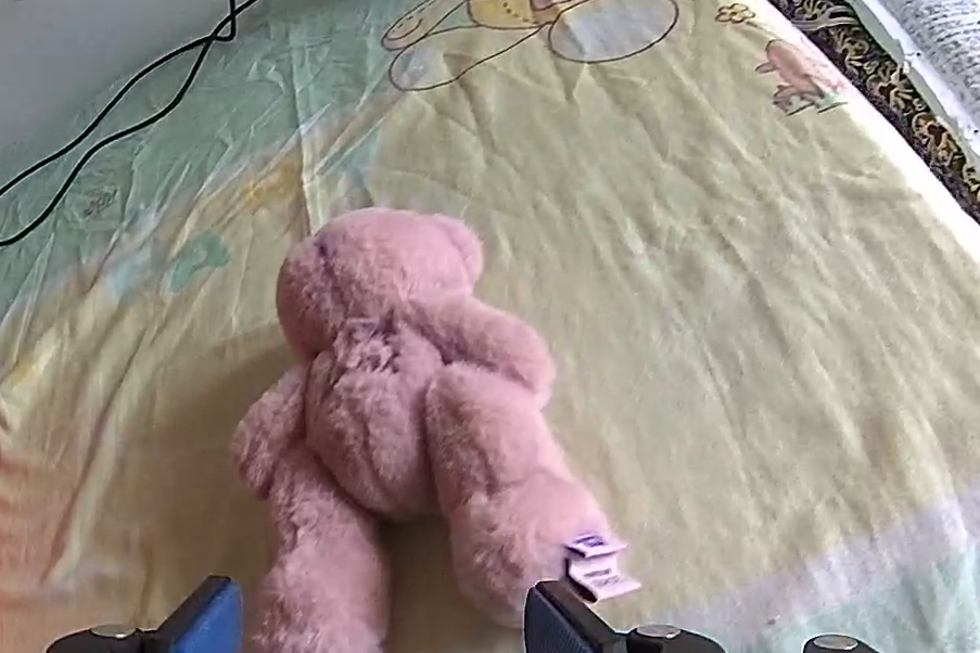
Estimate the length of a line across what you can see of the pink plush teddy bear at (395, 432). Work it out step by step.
Physical size ~ 9.7 cm
Edge pixels: (246, 482), (552, 381)
Apparent size = sqrt((552 - 246)**2 + (482 - 381)**2) = 322 px
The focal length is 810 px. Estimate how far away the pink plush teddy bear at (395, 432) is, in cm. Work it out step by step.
Depth = focal length * physical size / apparent size = 810 * 9.7 / 322 = 24.4 cm
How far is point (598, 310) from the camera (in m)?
0.259
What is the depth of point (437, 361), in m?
0.232
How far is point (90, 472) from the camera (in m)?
0.334
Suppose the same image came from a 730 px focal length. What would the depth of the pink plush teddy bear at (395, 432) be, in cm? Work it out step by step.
Depth = focal length * physical size / apparent size = 730 * 9.7 / 322 = 22.0 cm
